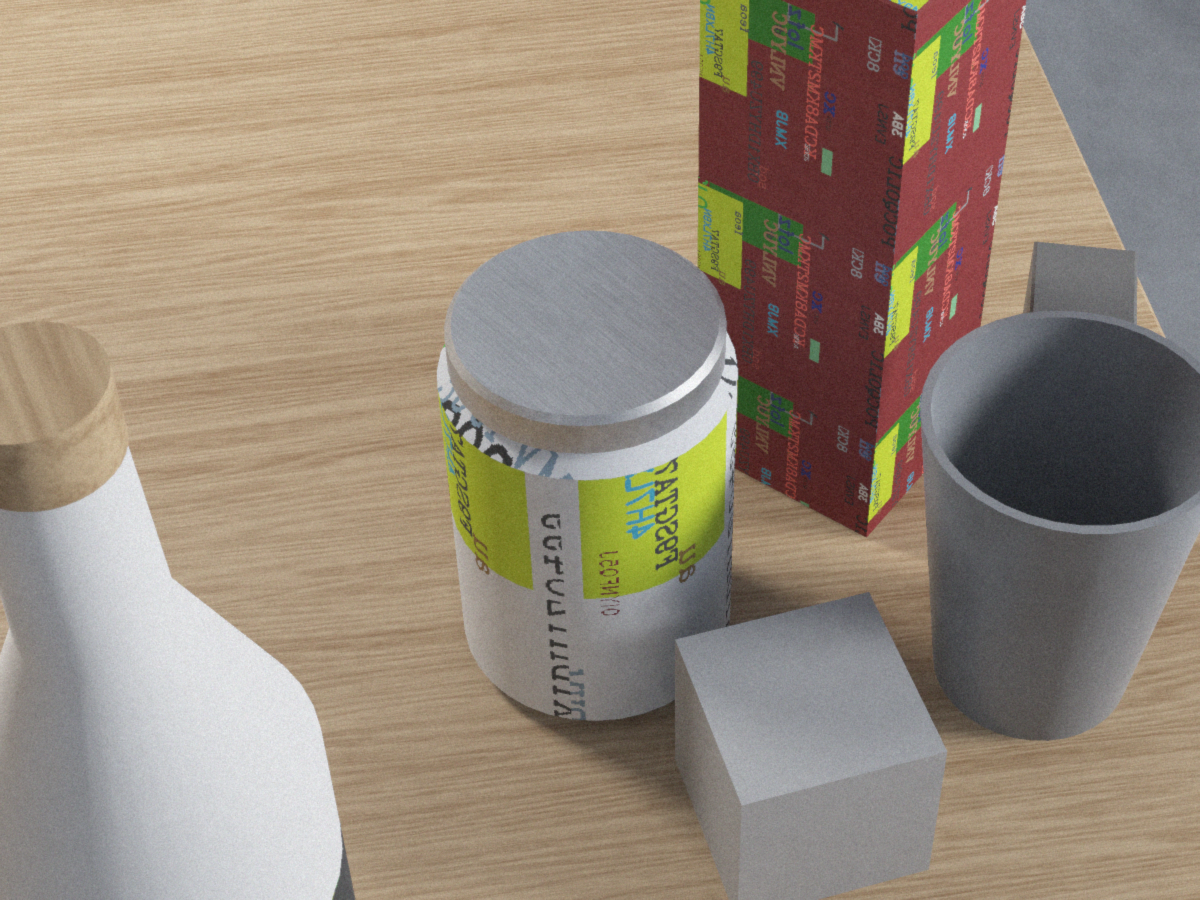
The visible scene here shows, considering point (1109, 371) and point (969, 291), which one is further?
point (969, 291)

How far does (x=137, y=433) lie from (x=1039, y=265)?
0.33 m

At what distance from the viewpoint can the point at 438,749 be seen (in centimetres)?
68.6

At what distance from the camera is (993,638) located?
2.117ft

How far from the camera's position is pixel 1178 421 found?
64.5 centimetres

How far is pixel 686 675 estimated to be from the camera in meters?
0.63

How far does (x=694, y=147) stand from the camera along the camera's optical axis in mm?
887

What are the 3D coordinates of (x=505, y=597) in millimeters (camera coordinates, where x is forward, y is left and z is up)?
(654, 28, -44)

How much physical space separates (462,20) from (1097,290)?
337 mm

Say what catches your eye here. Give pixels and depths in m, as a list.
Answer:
- jar (589, 468): 0.603 m
- cup (1062, 456): 0.682 m

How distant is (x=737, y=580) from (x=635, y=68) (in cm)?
28.5

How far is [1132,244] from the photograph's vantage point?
5.872 ft

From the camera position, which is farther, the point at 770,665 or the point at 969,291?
the point at 969,291

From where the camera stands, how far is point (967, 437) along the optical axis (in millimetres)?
666

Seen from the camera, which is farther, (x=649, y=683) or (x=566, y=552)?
(x=649, y=683)

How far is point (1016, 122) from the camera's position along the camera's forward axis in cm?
89.3

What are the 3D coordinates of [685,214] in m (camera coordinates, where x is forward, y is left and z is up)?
(0.859, -0.034, 0.093)

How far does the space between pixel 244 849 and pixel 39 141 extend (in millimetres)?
534
